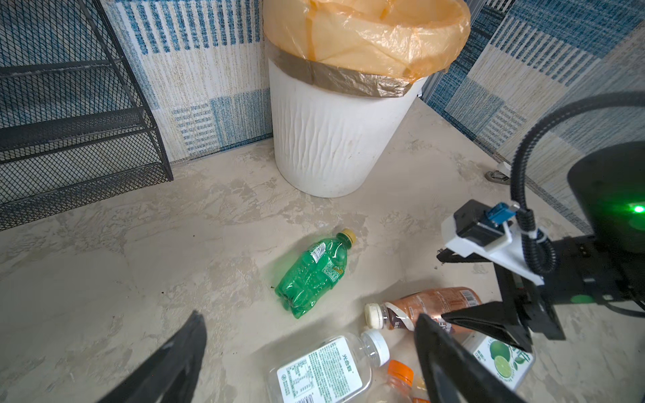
Give the depth of pixel (322, 216) relative to the camera. [inches] Answer: 17.4 inches.
What's the camera's distance to pixel (250, 159) in inches? Answer: 19.6 inches.
i need the depth for pixel (266, 27)
[inches] Answer: 11.4 inches.
Okay, how far behind pixel (301, 172) does pixel (482, 164) sit in inches? Answer: 6.9 inches.
Could you estimate how far pixel (141, 272) is from the camera in inches? Answer: 13.5 inches.
